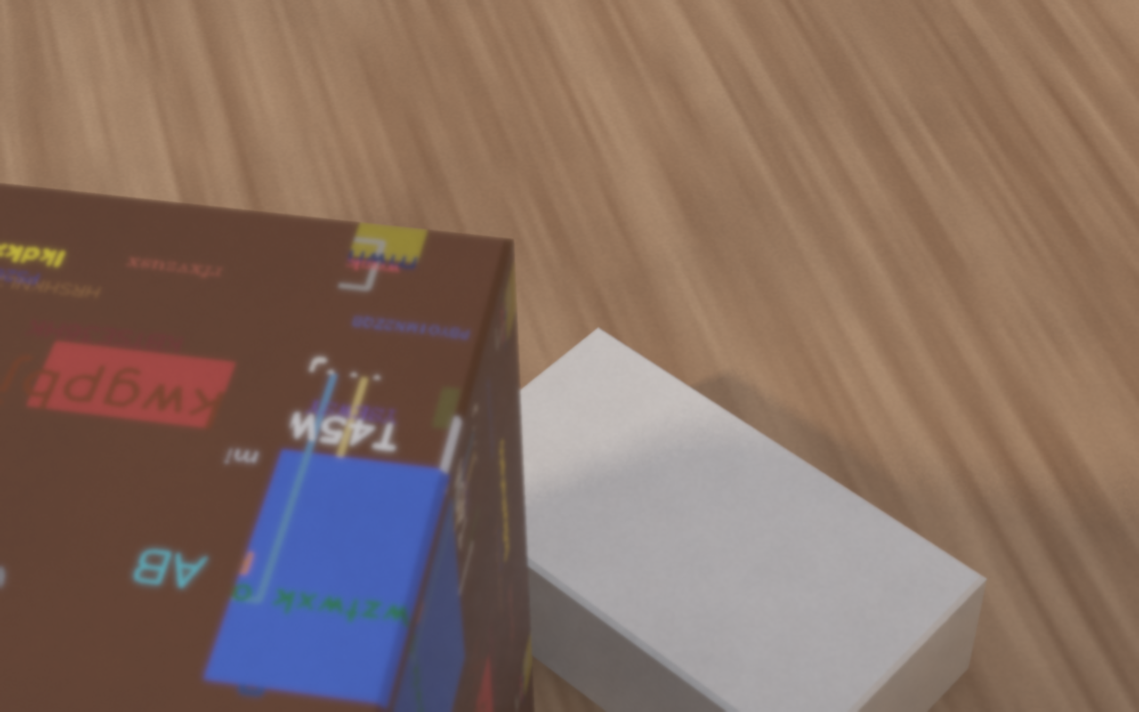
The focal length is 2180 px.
Question: Could you tell me how far apart point <12, 296> and the box at pixel <719, 559> really are? Answer in mm.
Answer: About 132 millimeters apart.

Question: Next: point <198, 639> or point <540, 455>, which is closer to the camera?
Answer: Point <198, 639> is in front.

Question: camera to the box at pixel <719, 559> distance pls
Answer in mm.
Answer: 328 millimeters from the camera.

Question: Need depth of point <12, 296> from the camera. Answer in mm.
Answer: I'd estimate 230 millimeters.

Question: Given point <706, 608> and point <553, 279>, return the one closer to the camera.
Answer: Point <706, 608>, by the look of it.

Question: Compute the depth of point <742, 588> in camera coordinates. Answer in mm.
Answer: Close to 324 millimeters.

